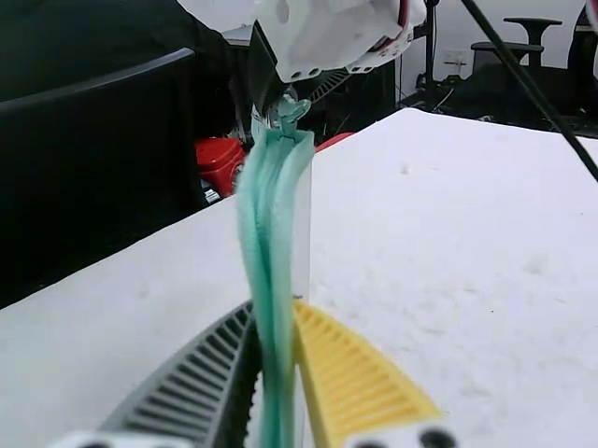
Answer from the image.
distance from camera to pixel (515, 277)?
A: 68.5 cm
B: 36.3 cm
B: 36.3 cm
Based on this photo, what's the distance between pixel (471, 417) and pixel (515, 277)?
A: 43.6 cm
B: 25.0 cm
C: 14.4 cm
C: 14.4 cm
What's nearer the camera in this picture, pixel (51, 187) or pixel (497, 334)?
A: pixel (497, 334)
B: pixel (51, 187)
A: pixel (497, 334)
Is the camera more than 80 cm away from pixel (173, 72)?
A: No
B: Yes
A: No
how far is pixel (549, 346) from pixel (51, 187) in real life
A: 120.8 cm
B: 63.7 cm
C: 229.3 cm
B: 63.7 cm
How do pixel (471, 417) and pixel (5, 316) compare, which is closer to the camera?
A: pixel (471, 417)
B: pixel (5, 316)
A: pixel (471, 417)
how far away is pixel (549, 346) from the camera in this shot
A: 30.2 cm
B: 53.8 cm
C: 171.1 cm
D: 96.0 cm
A: 30.2 cm
